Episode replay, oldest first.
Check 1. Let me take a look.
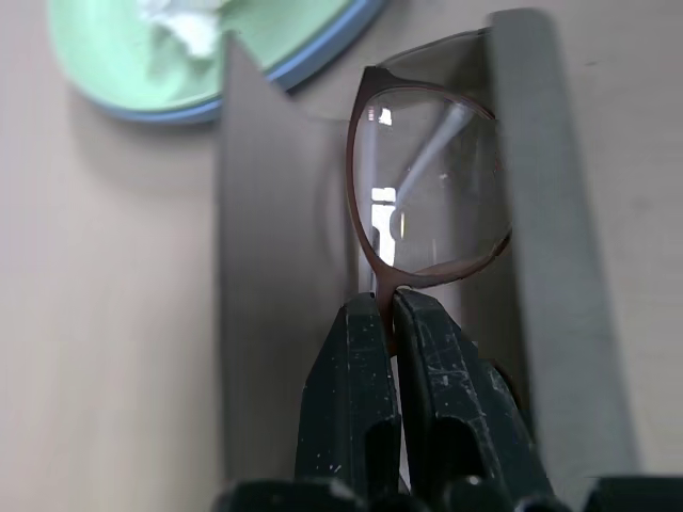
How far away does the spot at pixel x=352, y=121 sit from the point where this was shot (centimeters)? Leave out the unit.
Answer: 13.5
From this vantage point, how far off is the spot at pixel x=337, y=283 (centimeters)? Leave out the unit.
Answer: 13.4
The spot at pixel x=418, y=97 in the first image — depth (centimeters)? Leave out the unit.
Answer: 13.2
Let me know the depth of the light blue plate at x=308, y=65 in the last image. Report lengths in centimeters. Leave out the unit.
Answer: 16.1
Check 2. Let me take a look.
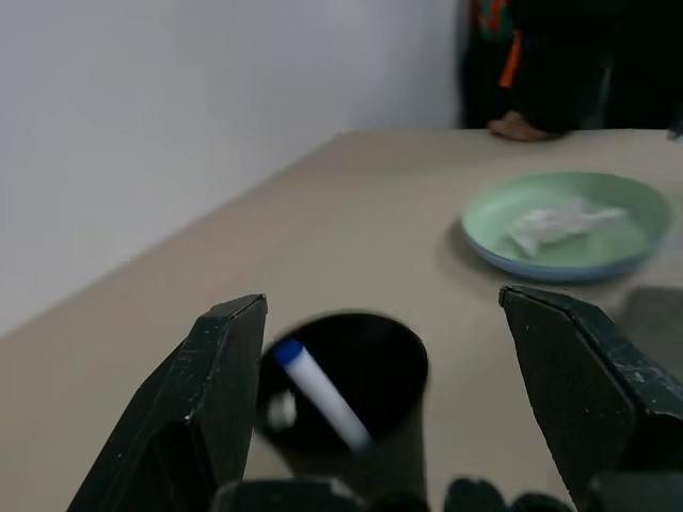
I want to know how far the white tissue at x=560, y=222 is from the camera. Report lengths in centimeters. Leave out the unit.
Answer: 42.1
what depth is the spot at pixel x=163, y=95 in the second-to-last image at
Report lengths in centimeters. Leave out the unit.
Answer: 18.9
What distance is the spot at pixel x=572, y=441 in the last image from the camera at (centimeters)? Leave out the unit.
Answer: 7.4
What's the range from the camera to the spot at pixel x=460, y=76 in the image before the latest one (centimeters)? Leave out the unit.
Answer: 13.0
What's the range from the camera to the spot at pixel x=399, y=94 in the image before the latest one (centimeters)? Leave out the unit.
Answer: 13.3
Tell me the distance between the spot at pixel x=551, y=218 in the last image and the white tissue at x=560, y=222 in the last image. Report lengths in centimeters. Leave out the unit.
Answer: 1.2
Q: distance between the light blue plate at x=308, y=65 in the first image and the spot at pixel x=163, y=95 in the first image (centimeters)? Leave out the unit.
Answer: 7.3
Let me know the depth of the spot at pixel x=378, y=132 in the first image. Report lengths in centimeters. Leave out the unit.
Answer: 13.3
